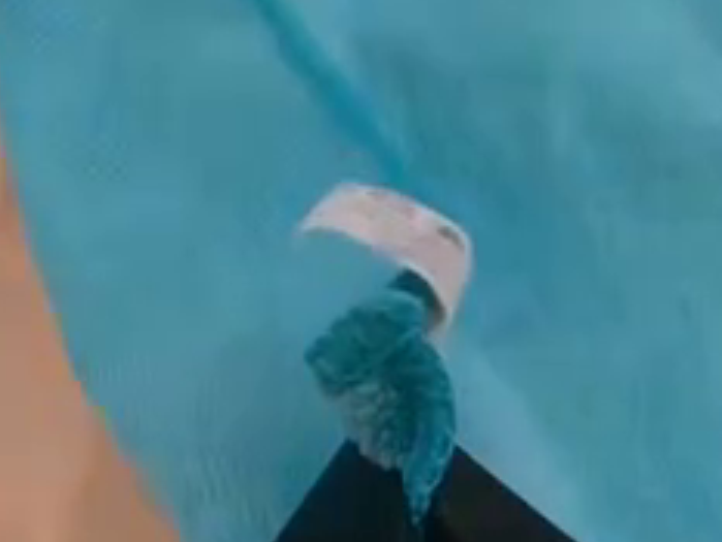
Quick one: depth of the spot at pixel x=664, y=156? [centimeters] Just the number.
29.0
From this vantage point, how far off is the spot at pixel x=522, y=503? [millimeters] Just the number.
86
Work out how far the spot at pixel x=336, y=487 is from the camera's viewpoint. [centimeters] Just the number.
8.9
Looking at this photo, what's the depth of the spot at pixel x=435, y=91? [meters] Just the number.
0.286
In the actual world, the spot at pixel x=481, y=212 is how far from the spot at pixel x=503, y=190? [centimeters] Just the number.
0.9
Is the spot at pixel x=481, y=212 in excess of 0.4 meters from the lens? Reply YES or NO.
NO.
